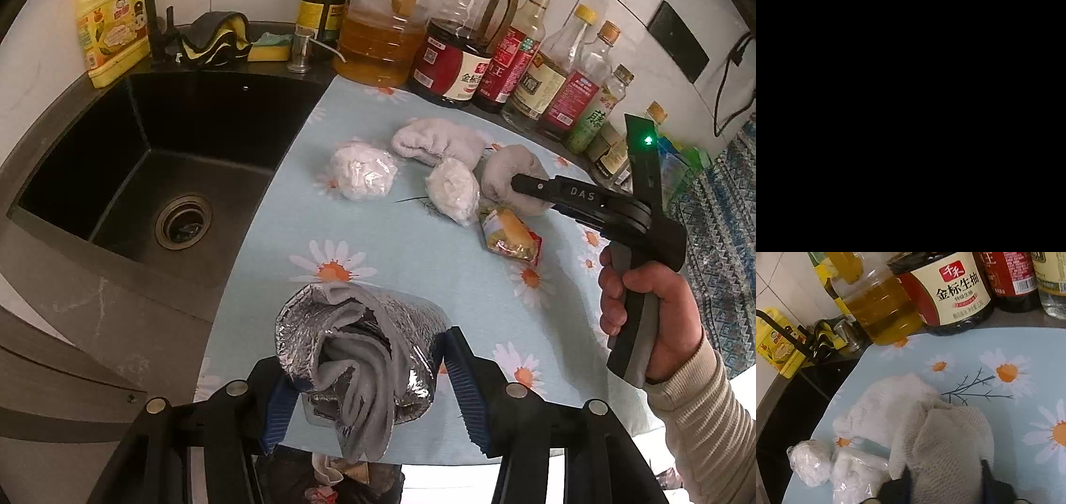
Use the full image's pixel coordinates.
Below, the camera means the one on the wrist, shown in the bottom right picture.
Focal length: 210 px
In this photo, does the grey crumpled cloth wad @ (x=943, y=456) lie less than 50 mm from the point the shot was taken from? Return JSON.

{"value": false}

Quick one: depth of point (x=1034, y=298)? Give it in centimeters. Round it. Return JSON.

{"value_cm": 19}

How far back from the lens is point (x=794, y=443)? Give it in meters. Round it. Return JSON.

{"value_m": 0.58}

